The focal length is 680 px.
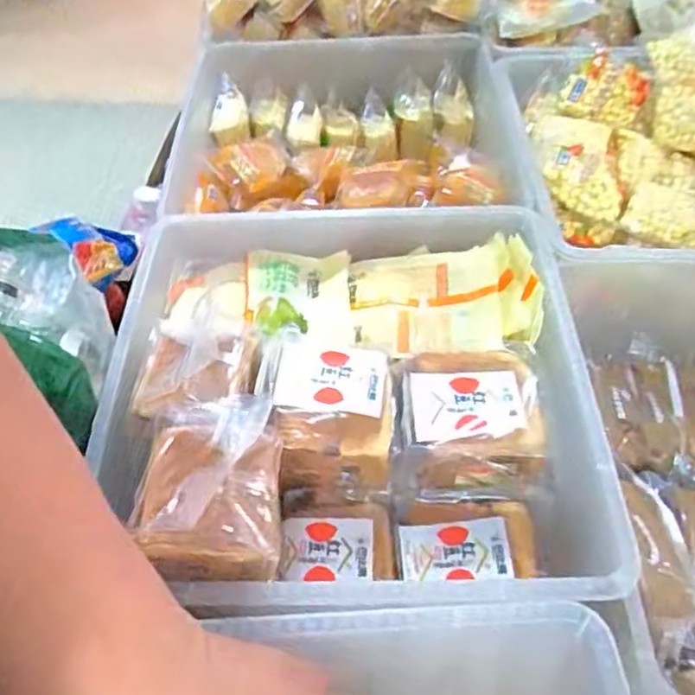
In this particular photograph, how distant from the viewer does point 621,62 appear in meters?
0.672

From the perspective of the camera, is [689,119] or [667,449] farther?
[689,119]

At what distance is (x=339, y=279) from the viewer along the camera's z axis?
528 mm

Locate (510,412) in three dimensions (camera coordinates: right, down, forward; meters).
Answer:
(0.100, 0.040, 0.417)

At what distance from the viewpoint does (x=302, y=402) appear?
419 mm

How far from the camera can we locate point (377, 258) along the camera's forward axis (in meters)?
0.533

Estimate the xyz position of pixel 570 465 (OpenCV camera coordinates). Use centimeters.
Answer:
(12.9, 6.8, 38.9)

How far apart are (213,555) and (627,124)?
1.899 feet

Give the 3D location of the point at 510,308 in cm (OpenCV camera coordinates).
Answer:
(11.5, -2.8, 47.7)

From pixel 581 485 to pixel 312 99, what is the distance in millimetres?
534

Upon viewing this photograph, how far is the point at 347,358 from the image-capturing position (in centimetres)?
43.5

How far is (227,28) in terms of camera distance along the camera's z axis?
29.52 inches

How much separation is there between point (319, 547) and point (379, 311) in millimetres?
175

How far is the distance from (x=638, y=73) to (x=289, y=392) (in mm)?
502

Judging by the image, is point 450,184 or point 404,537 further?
point 450,184

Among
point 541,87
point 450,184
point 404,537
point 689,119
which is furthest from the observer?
point 541,87

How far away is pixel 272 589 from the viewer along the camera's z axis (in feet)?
1.125

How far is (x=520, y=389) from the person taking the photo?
16.91 inches

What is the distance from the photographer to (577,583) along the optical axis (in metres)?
0.338

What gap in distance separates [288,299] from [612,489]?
0.875 feet

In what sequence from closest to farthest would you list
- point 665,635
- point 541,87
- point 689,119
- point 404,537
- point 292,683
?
1. point 292,683
2. point 665,635
3. point 404,537
4. point 689,119
5. point 541,87

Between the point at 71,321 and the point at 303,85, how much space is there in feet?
1.466
